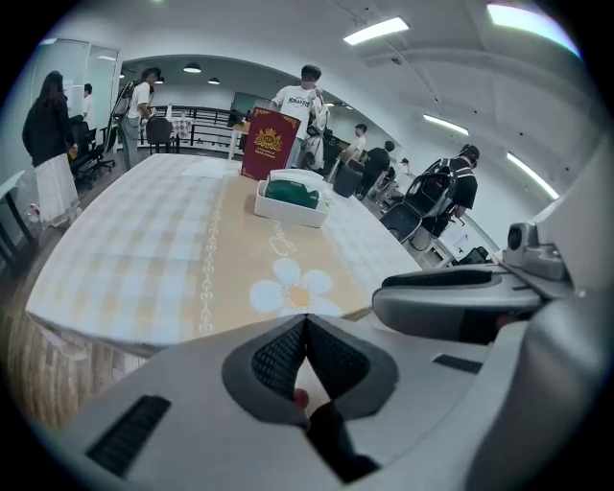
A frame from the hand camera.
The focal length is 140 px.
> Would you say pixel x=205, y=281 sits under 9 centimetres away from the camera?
nope
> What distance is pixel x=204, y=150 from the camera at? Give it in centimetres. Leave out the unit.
261.5
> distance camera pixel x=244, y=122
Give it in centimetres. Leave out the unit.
210.2
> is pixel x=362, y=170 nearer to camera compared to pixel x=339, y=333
nope
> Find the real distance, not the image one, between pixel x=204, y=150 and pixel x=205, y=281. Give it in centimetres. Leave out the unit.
398.9
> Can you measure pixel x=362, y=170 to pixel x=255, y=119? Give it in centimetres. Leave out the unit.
61.9
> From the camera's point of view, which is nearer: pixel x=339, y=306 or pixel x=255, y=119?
pixel x=339, y=306
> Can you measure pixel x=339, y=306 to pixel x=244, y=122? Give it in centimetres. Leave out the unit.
327.7
